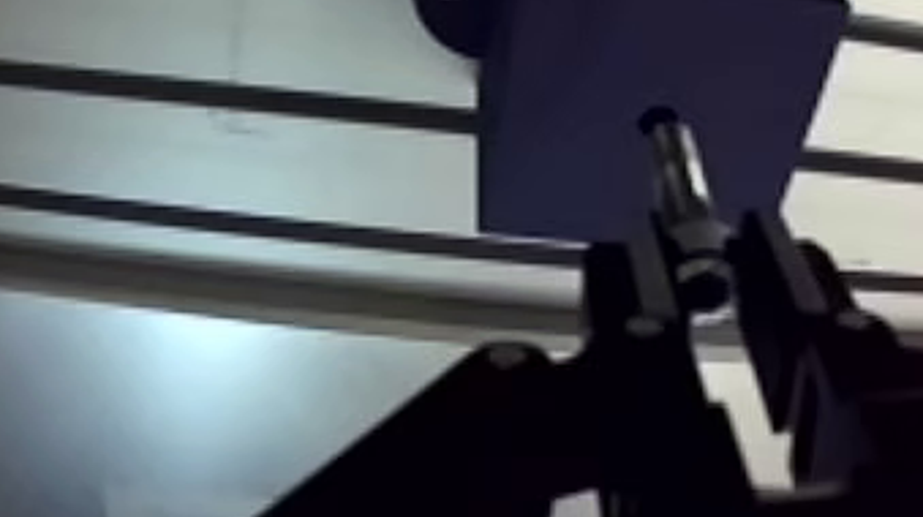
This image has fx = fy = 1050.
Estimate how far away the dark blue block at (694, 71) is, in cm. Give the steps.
Physical span ≈ 7.7 cm
Opposite edges: (491, 41), (820, 90)
Span in the image = √((820 − 491)² + (90 − 41)²) = 333 px
Depth = focal length × physical span / span in the image = 1050 × 7.7 / 333 = 24.3 cm
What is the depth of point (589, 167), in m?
0.246
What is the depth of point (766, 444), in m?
0.403
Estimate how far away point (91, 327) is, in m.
0.349
